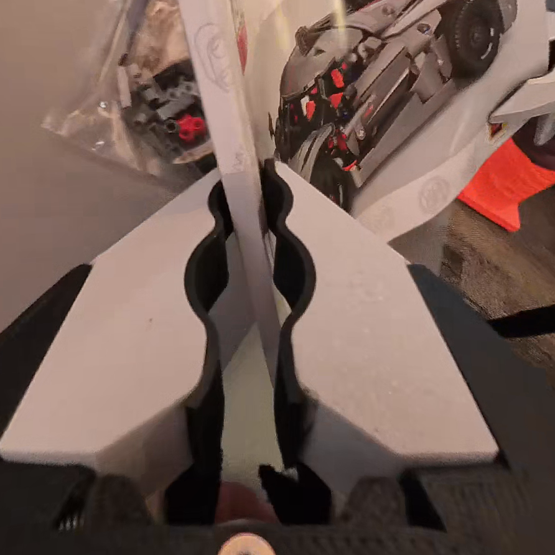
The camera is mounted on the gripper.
Prompt: Is the distance from the camera to the spot at pixel x=4, y=437 smaller than the distance from the camera to the spot at pixel x=374, y=259? Reply YES or NO.
Response: YES

Prompt: How far is the spot at pixel x=210, y=329 from where the picture was taken? In cm, please. No need to be exact.
Response: about 8 centimeters

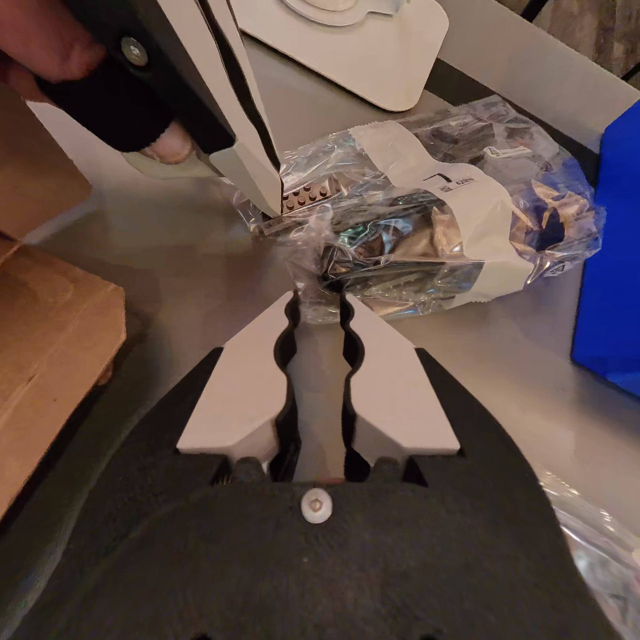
Prompt: Is the distance from the camera to the bag at pixel x=415, y=235 smaller than the distance from the camera to the blue box at pixel x=616, y=277? Reply YES or NO.
Response: YES

Prompt: How far is the cardboard box at pixel x=52, y=329 from where the picture was taken? In cm, please. No need to be exact.
Response: about 12 centimeters

